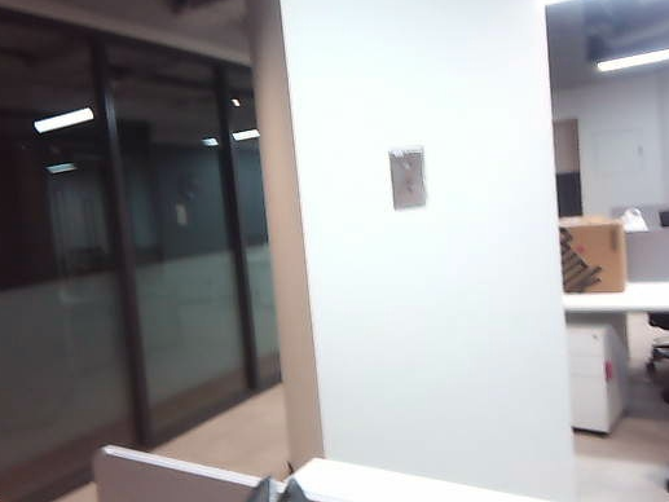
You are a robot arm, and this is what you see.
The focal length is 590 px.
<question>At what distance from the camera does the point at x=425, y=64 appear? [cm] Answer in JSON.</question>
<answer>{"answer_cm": 222.9}</answer>
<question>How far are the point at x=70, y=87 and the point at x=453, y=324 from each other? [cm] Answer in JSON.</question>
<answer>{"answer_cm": 264.9}</answer>
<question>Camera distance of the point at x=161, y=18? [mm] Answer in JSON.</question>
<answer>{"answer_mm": 3798}</answer>
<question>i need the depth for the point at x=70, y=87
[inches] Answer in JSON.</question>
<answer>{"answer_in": 136.9}</answer>
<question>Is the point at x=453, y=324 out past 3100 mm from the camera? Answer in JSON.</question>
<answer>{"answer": false}</answer>
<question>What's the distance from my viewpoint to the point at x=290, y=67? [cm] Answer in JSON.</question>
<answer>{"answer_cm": 208.1}</answer>
